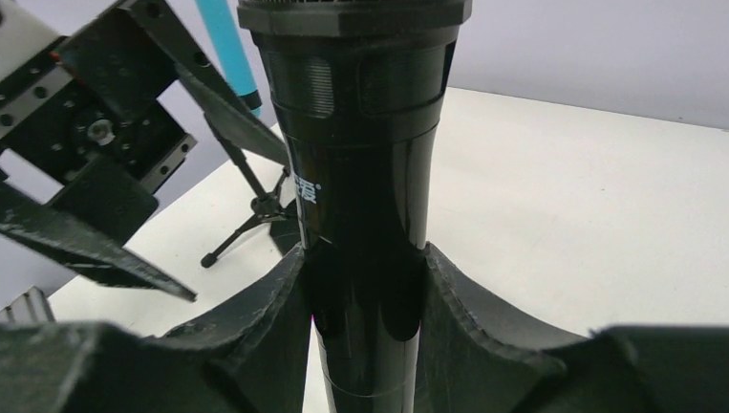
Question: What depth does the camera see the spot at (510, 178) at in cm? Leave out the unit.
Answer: 53.2

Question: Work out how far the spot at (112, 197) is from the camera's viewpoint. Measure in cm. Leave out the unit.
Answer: 24.4

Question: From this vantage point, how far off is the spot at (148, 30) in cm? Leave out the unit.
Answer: 22.2

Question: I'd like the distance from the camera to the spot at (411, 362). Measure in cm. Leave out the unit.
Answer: 13.8

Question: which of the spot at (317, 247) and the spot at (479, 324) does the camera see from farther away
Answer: spot at (317, 247)

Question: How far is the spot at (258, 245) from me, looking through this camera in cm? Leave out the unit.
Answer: 59.7

